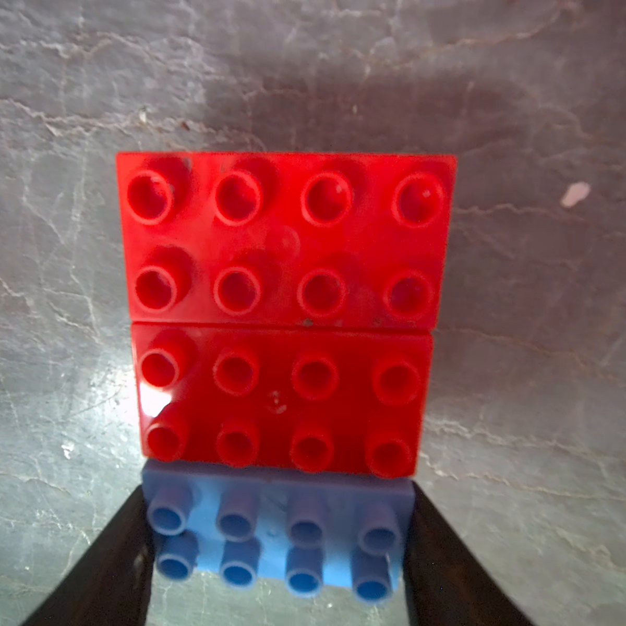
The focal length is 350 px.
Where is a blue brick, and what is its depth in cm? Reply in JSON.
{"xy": [309, 531], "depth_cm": 8.4}
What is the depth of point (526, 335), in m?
0.110
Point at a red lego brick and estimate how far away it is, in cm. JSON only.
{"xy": [264, 240], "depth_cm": 7.0}
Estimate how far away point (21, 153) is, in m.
0.104
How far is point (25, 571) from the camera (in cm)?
14.4
